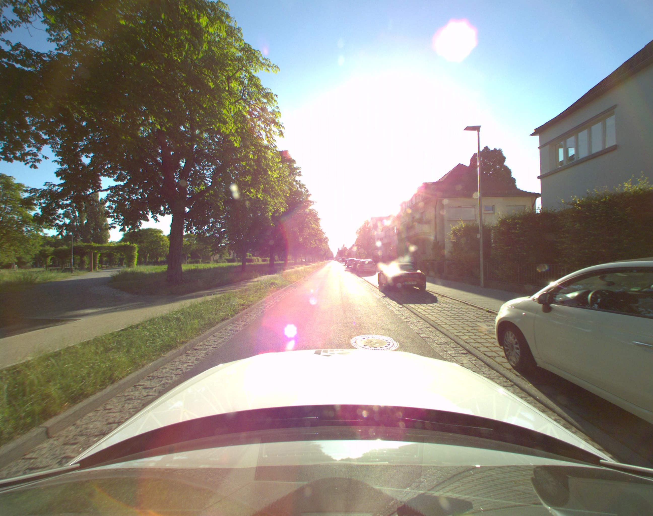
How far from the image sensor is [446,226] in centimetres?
2381

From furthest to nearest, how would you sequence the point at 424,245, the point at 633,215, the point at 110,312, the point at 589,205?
1. the point at 424,245
2. the point at 110,312
3. the point at 589,205
4. the point at 633,215

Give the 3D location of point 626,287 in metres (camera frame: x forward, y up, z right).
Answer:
(2.11, -0.26, 2.55)

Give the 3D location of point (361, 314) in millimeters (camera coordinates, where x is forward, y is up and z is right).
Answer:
(6656, -1562, 823)

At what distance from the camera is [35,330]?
560 centimetres

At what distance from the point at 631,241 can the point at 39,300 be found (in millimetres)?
17902

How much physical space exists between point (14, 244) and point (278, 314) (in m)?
33.3

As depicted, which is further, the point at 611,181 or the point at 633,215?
the point at 611,181

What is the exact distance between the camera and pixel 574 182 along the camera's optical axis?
9.63m

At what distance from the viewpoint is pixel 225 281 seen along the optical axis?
1454 cm

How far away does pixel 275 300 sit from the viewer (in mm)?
9562

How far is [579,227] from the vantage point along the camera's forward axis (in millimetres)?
6765

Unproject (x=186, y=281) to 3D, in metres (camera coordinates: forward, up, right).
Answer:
(13.72, -1.39, -8.12)

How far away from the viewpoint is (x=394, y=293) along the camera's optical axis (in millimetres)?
10387

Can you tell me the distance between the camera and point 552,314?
107 inches

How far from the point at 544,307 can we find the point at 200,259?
269 ft

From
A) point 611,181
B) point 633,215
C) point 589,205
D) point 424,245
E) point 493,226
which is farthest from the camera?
point 424,245

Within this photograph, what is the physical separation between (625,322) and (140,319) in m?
8.63

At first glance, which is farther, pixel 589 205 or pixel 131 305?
pixel 131 305

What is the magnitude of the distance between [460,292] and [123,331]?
10.5m

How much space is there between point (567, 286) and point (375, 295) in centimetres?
755

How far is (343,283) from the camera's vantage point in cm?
1514

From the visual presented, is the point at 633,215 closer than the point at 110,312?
Yes
